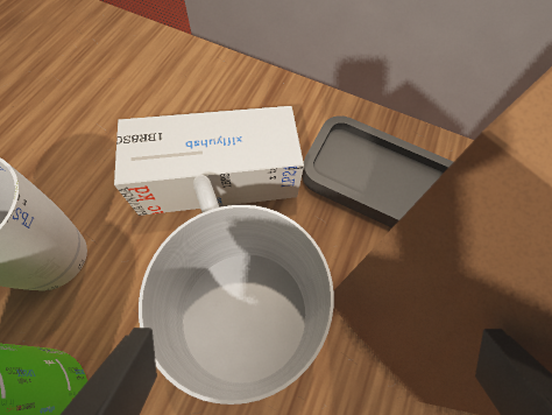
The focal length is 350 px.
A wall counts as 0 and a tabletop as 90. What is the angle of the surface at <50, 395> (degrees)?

0

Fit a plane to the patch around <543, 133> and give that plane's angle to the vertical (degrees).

90

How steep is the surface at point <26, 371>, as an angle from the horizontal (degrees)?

90

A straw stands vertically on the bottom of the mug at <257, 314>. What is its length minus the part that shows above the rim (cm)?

7.4

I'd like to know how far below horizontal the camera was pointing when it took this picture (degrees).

66

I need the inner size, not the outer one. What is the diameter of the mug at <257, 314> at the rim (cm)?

8.7

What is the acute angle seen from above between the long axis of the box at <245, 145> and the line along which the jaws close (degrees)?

9

